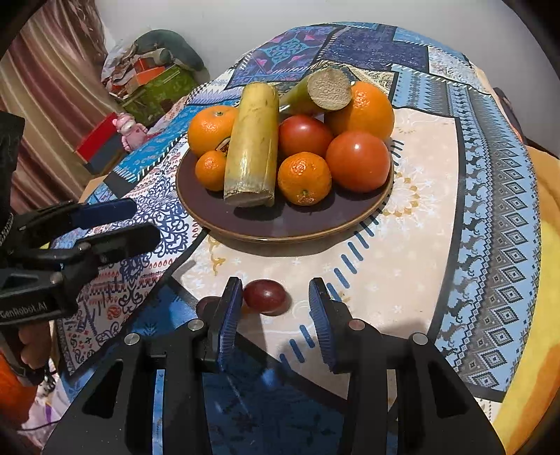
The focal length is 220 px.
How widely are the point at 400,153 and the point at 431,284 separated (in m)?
0.123

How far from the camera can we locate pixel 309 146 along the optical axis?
152 millimetres

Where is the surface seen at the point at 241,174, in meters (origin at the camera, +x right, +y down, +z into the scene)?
(-0.020, -0.036, 0.132)

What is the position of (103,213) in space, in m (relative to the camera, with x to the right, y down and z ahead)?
(-0.136, -0.015, 0.133)

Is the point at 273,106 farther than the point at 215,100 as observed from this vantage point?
No

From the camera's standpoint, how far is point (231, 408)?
90mm

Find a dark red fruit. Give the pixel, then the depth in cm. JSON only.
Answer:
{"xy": [265, 296], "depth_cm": 11.5}

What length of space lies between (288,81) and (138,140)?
0.803 m

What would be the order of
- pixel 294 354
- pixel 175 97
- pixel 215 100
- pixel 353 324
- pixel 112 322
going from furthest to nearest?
pixel 175 97 → pixel 215 100 → pixel 112 322 → pixel 294 354 → pixel 353 324

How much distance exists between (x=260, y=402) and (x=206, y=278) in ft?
0.288

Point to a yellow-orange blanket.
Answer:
(549, 297)

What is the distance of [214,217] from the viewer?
0.150 m

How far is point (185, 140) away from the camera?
10.39 inches

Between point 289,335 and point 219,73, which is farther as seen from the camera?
point 219,73

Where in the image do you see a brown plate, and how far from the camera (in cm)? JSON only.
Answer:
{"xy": [280, 224], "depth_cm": 14.5}

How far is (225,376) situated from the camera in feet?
0.338

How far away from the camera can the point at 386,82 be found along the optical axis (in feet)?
0.764

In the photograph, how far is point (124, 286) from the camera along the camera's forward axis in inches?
5.76

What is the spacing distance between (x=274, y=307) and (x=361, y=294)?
0.051m

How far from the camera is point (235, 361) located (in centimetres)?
10.9
